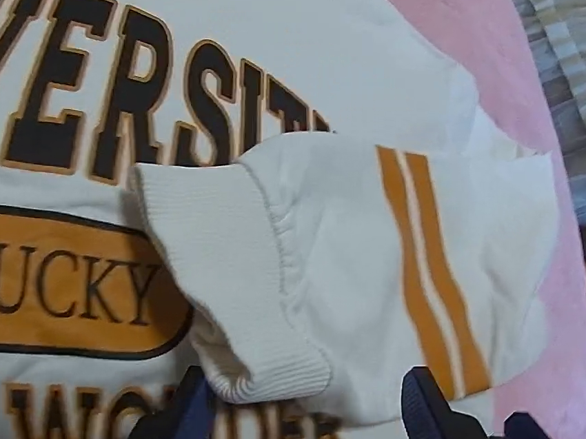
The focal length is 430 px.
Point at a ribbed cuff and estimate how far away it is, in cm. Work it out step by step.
Location: (209, 223)
Endpoints: (188, 167), (277, 399)
Apparent size = sqrt((277 - 188)**2 + (399 - 167)**2) = 248 px
True size ~ 8.2 cm
Depth = focal length * true size / apparent size = 430 * 8.2 / 248 = 14.2 cm
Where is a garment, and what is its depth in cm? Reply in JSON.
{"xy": [358, 264], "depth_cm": 19.2}
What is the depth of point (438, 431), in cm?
8.7
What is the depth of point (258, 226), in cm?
14.7
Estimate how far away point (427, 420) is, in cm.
9.4
